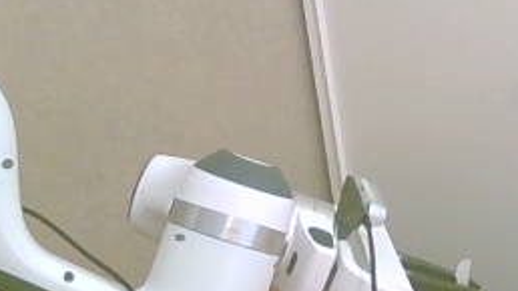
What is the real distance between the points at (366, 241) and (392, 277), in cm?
7.4
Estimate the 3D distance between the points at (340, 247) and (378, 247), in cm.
7.8
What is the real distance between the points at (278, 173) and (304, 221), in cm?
9.2
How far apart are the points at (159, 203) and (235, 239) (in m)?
0.097
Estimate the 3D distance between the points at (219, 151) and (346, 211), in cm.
24.1
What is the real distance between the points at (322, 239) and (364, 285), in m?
0.057
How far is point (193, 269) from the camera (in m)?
0.600
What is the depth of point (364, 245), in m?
0.769
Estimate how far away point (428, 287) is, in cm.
77.0
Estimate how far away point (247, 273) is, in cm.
61.1
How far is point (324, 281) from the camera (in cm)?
67.9
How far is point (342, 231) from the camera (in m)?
0.748
